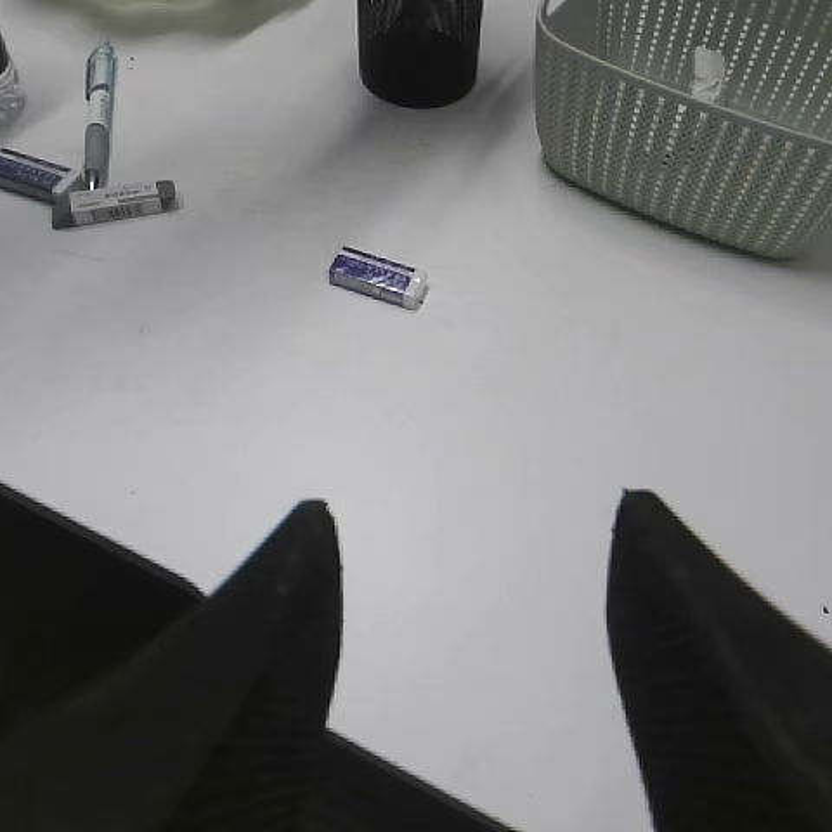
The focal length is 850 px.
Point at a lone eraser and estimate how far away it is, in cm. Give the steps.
Pixel: (378, 276)
Edges: (332, 262), (427, 294)
Size in the image = sqrt((427 - 332)**2 + (294 - 262)**2) = 100 px
Real size ~ 5.1 cm
Depth = focal length * real size / size in the image = 850 * 5.1 / 100 = 43.4 cm
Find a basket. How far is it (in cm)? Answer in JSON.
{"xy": [728, 122], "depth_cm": 41.2}
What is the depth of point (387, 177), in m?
0.492
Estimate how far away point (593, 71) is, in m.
0.428
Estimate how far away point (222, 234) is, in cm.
45.3
